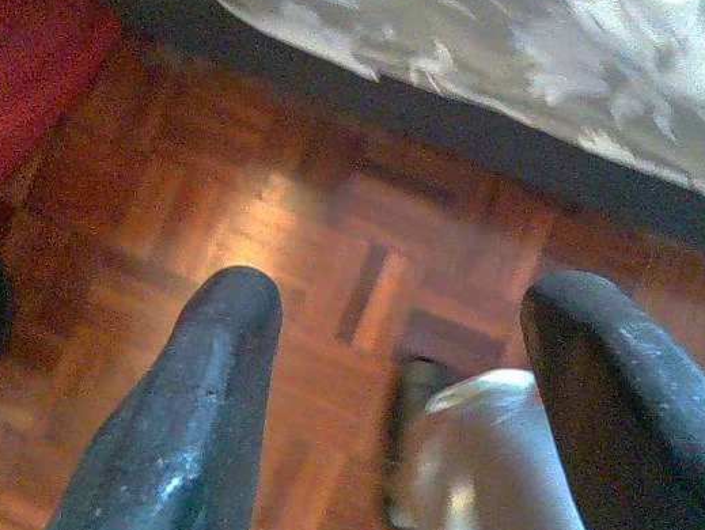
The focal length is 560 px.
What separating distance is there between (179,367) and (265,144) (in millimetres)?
662

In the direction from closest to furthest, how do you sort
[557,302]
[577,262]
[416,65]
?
[557,302] < [416,65] < [577,262]

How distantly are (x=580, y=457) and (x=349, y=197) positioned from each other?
0.622 m

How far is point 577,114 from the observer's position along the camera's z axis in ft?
1.377

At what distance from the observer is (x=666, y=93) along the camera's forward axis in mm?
353

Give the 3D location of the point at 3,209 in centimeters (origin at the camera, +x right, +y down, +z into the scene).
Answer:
(-45.6, -7.2, 71.8)

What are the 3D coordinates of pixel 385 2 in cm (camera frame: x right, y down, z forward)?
(2.3, -18.8, 39.1)

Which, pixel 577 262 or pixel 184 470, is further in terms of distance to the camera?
pixel 577 262

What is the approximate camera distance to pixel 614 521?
70 mm

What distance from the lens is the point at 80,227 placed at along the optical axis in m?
0.710

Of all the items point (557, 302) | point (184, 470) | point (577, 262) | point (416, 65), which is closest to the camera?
point (184, 470)

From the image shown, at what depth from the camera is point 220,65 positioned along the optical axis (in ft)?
2.325

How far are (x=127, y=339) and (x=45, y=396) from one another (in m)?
0.127

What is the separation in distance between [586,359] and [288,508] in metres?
0.671

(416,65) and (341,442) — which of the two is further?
(341,442)

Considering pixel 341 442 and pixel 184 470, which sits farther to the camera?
pixel 341 442

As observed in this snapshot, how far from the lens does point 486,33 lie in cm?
37.7

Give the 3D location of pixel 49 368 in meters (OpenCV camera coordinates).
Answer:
(-0.385, 0.132, 0.699)

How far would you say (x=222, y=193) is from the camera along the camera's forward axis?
700 millimetres

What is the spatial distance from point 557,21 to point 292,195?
0.418m

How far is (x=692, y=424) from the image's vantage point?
6.0 cm

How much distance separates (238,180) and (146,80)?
0.181 metres

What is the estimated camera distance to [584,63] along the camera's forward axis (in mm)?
359
